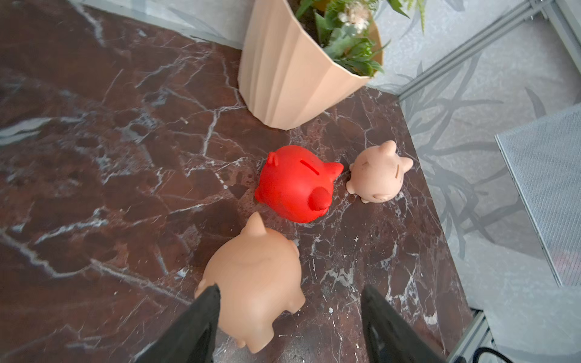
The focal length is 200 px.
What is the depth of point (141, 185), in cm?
25.9
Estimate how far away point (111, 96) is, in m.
0.27
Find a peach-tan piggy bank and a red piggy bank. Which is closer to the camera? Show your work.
Peach-tan piggy bank: at (377, 175), depth ≈ 40.0 cm
Red piggy bank: at (295, 184), depth ≈ 27.3 cm
Depths: 27.3 < 40.0
Closer: red piggy bank
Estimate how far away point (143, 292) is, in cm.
23.2
